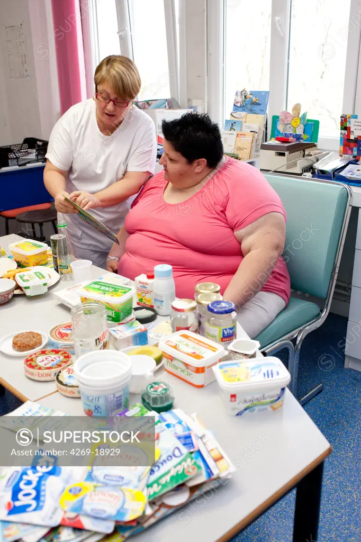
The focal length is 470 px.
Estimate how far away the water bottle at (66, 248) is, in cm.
169.8
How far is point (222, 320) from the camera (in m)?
1.140
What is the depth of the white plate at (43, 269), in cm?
166.1
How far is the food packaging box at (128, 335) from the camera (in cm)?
122.2
